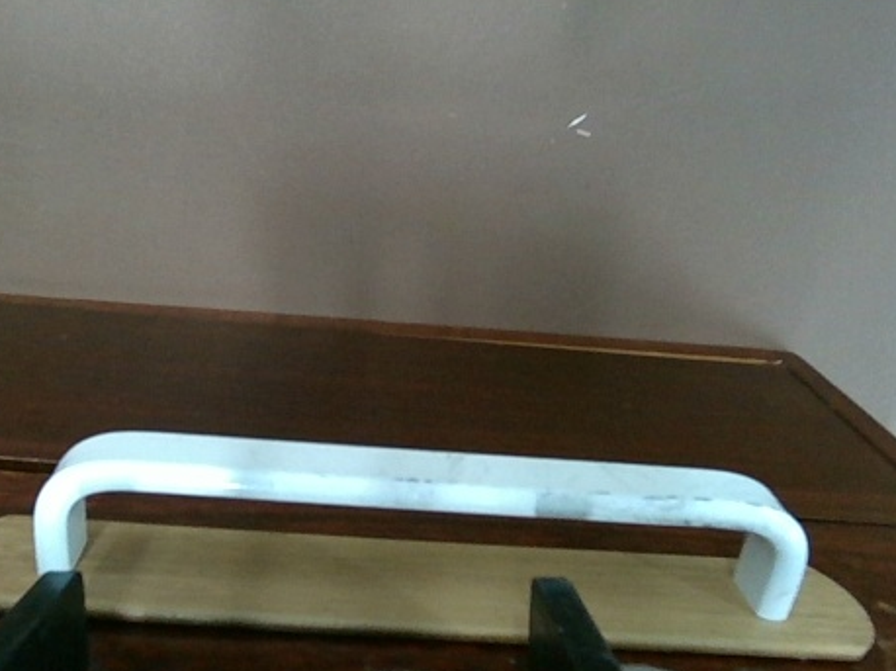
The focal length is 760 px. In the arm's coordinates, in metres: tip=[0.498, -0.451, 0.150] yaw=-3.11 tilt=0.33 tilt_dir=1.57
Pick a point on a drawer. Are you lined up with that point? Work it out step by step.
Drawer: at (407, 580)
Going straight down, the gripper lands at: (306, 617)
Offset right in the picture ≈ 0.022 m
Offset up in the picture ≈ 0.004 m
Picture right, in the arm's axes = (cos(yaw), sin(yaw)) = (cos(-3.11), sin(-3.11)) = (-1.000, -0.032)
Picture up, in the arm's axes = (-sin(yaw), cos(yaw)) = (0.032, -1.000)
Move = offset right · picture right + offset up · picture up = 0.022 · (-1.000, -0.032) + 0.004 · (0.032, -1.000) = (-0.022, -0.005) m
New position = tip + move = (0.498, -0.451) + (-0.022, -0.005) = (0.476, -0.456) m
Length of the move = √((-0.022)² + (-0.005)²) = 0.023 m
Lined up (within 0.02 m)? 0.023 ≥ 0.02, so no
